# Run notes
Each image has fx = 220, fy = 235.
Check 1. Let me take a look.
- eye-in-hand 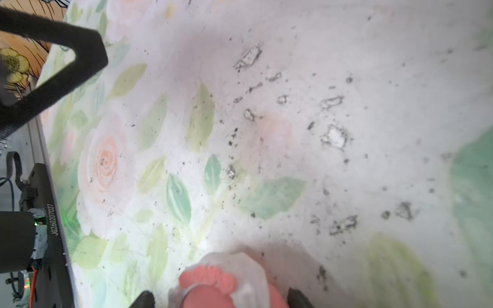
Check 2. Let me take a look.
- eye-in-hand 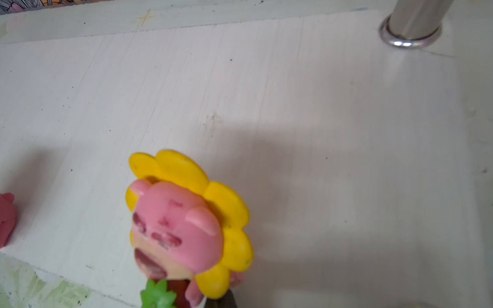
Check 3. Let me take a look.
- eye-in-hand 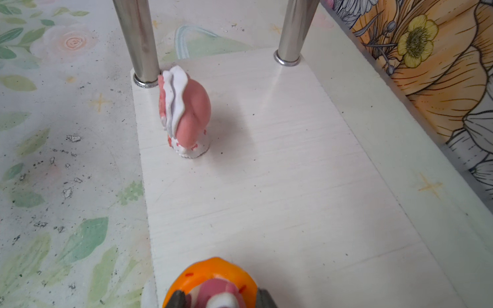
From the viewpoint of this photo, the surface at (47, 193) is 8.3 in away.
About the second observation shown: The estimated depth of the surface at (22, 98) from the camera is 7.8 in.
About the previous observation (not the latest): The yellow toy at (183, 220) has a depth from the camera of 2.6 in.
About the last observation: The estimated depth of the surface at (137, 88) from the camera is 8.6 in.
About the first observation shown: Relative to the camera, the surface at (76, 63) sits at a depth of 4.4 in.
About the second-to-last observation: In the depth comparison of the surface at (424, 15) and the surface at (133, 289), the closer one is the surface at (133, 289).
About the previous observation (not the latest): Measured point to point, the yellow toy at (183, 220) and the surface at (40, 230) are 5.5 in apart.
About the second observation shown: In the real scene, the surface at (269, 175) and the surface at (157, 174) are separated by 2.6 in, point to point.
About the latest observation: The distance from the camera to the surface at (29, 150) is 9.2 in.
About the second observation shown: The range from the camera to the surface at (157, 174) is 3.0 in.
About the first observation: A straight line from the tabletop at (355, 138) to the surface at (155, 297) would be 5.9 in long.
